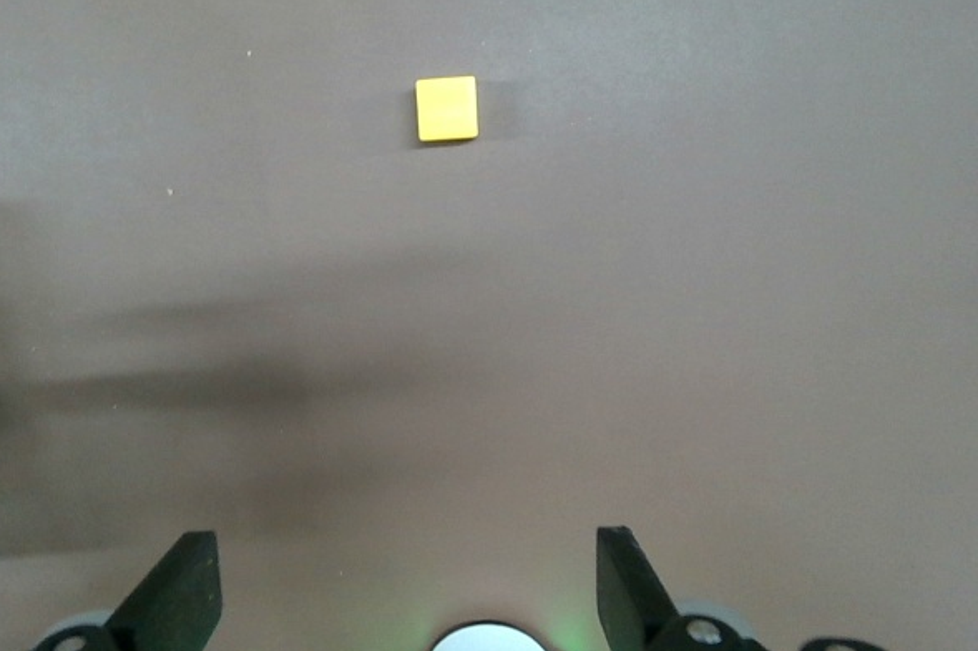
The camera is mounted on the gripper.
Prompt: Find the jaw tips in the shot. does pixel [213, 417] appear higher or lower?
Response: Higher

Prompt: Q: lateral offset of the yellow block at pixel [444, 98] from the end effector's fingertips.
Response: Right by 0.9 centimetres

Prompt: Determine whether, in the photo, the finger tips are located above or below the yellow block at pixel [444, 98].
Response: Below

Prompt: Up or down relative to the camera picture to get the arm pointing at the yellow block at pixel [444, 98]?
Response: Up

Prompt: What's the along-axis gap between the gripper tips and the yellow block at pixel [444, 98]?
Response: 40.7 centimetres

